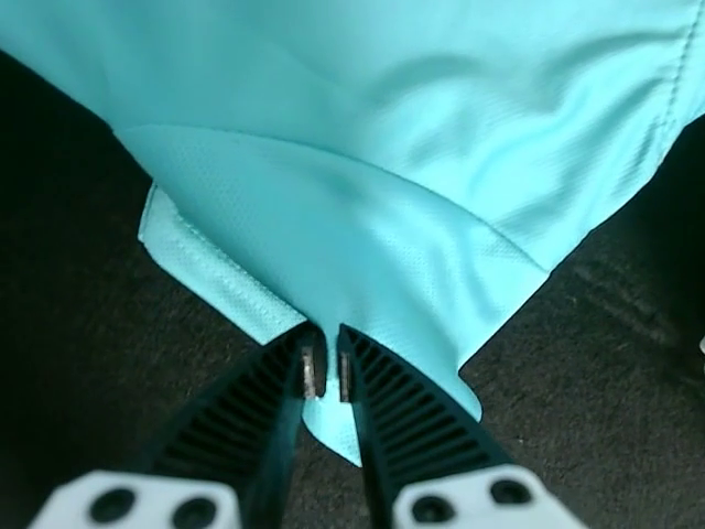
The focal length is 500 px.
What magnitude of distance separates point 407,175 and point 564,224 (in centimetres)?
5.6

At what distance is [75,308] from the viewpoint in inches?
6.81

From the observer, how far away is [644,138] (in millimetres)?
165

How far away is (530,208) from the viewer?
0.547 ft

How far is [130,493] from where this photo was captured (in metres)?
0.074

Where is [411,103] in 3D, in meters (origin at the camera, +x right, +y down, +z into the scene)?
(0.020, -0.048, 0.157)

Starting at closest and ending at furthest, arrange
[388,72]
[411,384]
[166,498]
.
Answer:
[166,498], [411,384], [388,72]

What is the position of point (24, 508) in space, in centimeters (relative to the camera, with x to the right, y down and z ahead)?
(-11.9, 9.3, 18.4)

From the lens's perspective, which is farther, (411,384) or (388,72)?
(388,72)

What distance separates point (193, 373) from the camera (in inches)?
7.13

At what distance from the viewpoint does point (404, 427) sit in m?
0.093

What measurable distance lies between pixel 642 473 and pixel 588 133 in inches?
5.68

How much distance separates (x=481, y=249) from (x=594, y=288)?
0.057m

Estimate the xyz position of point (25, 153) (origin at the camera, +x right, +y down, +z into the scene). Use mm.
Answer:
(-103, -33, 162)

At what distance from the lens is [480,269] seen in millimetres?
166

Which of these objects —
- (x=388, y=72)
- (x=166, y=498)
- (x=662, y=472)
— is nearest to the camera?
(x=166, y=498)

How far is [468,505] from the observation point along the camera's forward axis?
7.3 cm

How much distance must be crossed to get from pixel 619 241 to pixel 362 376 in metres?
0.131

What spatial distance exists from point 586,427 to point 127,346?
0.179 metres

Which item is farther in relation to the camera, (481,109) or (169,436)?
(481,109)

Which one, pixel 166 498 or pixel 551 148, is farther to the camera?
pixel 551 148

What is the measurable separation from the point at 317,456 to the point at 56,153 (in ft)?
0.462

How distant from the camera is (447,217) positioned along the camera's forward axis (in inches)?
6.39
